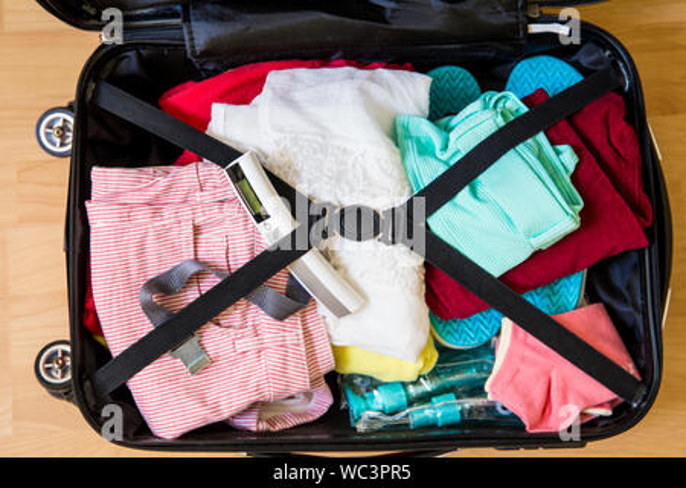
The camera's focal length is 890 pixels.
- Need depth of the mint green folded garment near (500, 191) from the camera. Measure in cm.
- 80.2 cm
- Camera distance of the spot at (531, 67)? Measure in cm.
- 88.0 cm
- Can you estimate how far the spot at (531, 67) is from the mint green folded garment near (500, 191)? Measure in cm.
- 15.6 cm
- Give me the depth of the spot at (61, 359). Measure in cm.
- 92.4 cm
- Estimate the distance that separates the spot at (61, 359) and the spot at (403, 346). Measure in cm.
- 36.6 cm
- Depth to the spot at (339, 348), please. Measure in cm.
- 85.4 cm
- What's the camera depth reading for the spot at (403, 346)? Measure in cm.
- 81.7 cm
